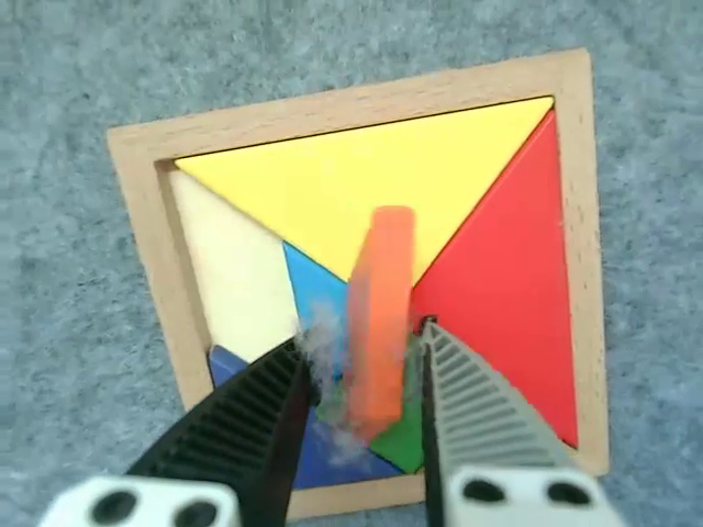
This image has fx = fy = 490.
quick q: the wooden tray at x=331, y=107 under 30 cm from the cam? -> Yes.
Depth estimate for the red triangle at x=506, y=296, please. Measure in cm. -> 13.3 cm.
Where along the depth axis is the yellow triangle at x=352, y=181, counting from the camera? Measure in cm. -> 12.7 cm.
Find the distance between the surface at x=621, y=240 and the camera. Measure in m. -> 0.139 m.
